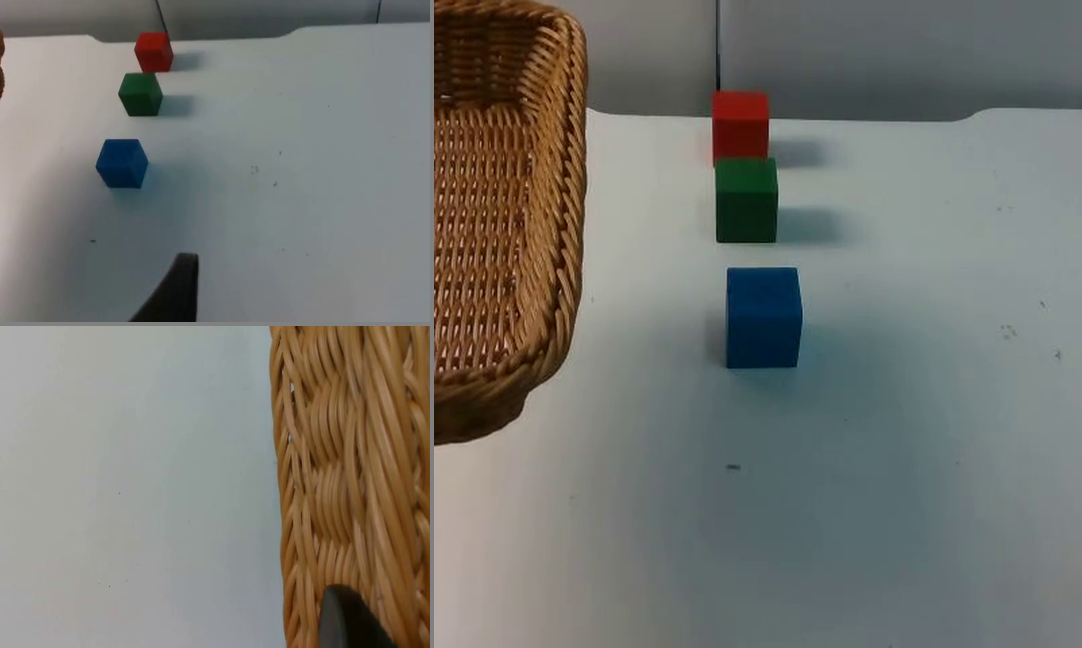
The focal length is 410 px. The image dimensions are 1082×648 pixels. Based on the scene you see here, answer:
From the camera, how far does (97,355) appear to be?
0.961 feet

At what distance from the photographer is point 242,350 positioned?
0.365 m

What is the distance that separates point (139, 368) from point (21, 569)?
0.533 ft

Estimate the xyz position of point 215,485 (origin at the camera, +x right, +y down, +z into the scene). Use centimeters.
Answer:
(-0.2, -0.6, 32.1)

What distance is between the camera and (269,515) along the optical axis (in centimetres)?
34.2

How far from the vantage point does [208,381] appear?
1.113ft

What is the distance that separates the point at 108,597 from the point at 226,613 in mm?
87

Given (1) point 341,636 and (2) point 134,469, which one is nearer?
(1) point 341,636

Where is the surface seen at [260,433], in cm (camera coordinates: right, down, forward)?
(3.7, -5.3, 35.7)

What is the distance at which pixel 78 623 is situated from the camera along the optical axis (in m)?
0.251

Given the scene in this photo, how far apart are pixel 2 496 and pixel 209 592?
0.487 feet

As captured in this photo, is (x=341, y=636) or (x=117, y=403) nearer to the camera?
(x=341, y=636)

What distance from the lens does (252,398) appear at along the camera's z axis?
14.17 inches

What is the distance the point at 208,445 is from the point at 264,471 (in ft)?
0.188

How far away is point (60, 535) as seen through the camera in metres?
0.256

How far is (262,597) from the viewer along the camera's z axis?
322 mm

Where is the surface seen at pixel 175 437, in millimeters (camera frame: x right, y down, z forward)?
(-32, -43, 312)

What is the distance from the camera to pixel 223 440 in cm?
33.5

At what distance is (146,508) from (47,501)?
0.206 feet

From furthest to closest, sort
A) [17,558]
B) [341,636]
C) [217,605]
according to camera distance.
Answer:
[217,605]
[17,558]
[341,636]

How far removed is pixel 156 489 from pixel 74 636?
10.8cm

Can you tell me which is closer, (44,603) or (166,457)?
(44,603)

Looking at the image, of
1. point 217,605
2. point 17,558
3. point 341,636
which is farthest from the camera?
point 217,605
